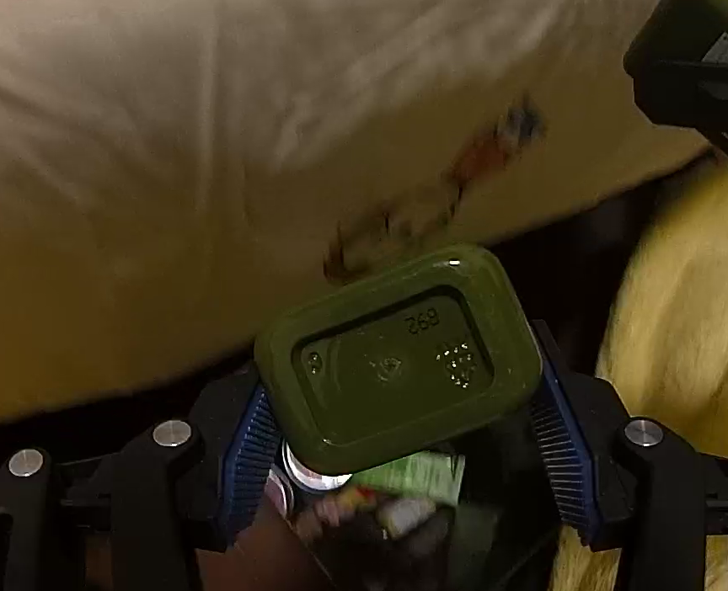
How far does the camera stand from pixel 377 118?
0.157 metres

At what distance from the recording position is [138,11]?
102 millimetres

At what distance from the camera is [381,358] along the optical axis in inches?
3.78

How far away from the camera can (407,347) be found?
0.096 meters

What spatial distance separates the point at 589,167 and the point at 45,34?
28.4 cm

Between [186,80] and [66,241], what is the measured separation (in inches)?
2.43

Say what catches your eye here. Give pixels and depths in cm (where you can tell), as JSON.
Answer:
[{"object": "cream pillow", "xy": [208, 32], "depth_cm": 11.3}, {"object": "dark green bottle", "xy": [398, 364], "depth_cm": 9.6}, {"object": "open black trash bag", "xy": [410, 588]}]

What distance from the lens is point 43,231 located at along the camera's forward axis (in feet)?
0.425

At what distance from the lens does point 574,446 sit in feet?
0.257

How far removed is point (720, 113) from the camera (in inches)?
3.70

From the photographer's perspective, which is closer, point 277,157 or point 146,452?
point 146,452

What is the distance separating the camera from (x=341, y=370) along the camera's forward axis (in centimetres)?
9.7

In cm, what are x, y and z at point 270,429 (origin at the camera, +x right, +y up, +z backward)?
(-1.9, -2.8, -10.3)

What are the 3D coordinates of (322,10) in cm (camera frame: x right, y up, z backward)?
(-1.2, 7.4, -12.2)

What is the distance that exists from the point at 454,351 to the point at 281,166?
0.296 ft

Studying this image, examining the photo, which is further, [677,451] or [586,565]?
[586,565]

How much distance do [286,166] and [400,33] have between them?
54 mm

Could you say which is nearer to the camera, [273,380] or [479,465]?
[273,380]
